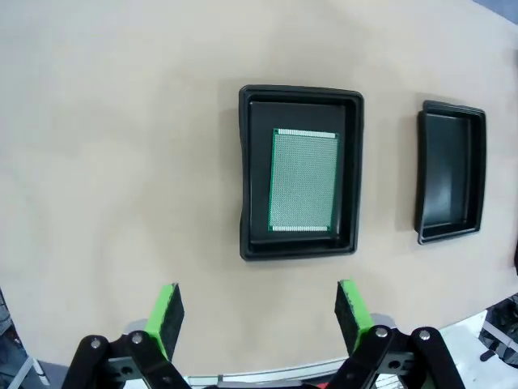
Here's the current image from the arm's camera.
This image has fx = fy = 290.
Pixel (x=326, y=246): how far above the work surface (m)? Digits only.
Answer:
0.020
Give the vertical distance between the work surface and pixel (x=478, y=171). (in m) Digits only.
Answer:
0.020
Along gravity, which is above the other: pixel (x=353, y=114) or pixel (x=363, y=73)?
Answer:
pixel (x=353, y=114)
